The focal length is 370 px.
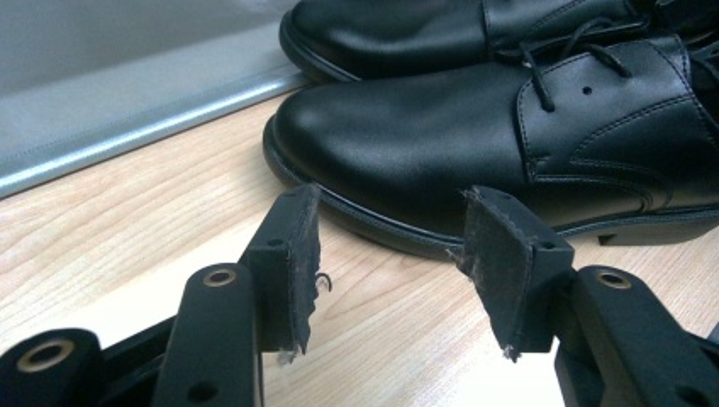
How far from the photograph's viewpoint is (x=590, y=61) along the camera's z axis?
186 mm

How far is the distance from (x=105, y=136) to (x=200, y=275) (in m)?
0.207

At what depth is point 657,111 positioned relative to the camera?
174 millimetres

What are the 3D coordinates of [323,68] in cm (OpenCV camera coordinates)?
(-2.4, -8.9, 24.2)

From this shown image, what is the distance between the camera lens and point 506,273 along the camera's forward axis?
0.084 m

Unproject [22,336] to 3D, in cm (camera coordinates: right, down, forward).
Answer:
(-14.9, 5.9, 16.2)

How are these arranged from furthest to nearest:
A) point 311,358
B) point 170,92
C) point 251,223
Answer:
point 170,92 > point 251,223 > point 311,358

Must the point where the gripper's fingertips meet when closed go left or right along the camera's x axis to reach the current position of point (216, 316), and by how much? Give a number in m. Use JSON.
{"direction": "left", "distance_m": 0.034}

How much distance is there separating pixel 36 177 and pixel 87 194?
30 millimetres

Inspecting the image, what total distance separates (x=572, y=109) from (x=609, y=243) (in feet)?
0.295

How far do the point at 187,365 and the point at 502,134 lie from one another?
0.172 metres

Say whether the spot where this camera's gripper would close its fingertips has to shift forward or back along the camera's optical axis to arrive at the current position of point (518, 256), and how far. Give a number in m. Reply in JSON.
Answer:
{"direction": "back", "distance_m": 0.035}

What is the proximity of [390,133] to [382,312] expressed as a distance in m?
0.091

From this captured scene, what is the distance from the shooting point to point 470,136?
0.183 meters

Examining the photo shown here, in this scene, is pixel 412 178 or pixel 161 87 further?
pixel 161 87

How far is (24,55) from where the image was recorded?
261 millimetres

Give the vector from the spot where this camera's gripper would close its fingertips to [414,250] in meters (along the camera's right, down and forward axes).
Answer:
(0.020, 0.017, 0.084)

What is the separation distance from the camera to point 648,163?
0.179 m

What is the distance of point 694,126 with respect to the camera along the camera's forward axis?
17.3 cm

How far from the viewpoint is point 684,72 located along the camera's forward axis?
0.568ft

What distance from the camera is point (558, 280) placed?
0.246ft

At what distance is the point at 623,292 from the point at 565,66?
0.161 m

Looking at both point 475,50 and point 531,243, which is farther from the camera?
point 475,50

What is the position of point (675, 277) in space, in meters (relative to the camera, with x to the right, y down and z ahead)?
(0.185, 0.043, 0.213)

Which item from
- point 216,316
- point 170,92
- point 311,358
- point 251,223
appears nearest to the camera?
point 216,316

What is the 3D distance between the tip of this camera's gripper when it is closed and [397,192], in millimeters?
72
